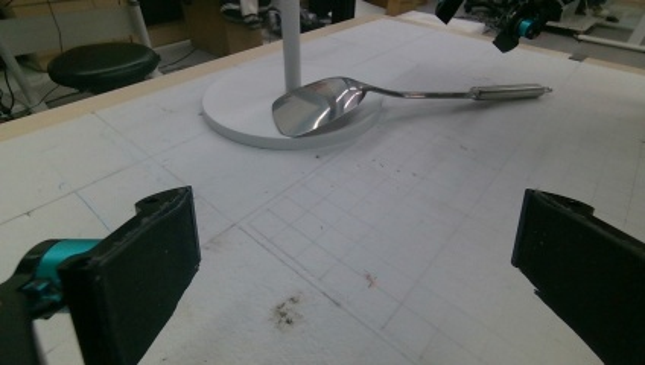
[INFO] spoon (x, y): (320, 107)
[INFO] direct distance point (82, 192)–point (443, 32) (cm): 64.9
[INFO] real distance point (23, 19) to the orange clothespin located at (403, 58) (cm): not in frame
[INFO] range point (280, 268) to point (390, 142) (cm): 18.0
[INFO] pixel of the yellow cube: no yellow cube in this image
